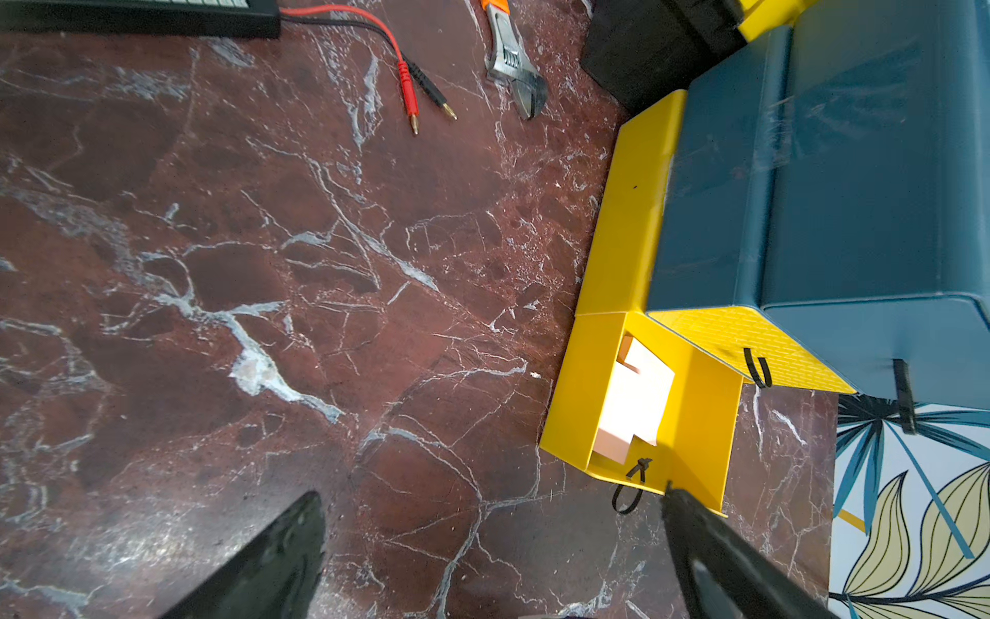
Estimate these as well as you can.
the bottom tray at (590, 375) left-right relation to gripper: Right.
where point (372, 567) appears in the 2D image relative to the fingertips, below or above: Below.
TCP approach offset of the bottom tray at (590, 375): 16.2 cm.
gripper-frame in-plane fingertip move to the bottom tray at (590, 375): Right: 7.7 cm, then down: 8.2 cm.
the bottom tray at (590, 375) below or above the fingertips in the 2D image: Above.
